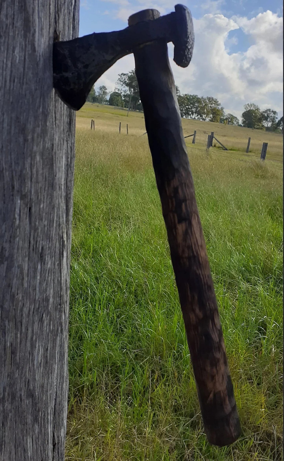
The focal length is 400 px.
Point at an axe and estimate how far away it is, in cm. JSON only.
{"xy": [169, 185], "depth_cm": 39.1}
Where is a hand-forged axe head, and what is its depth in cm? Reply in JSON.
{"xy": [113, 47], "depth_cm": 38.5}
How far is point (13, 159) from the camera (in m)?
0.38
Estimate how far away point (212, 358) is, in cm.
39.1
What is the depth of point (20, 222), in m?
0.39
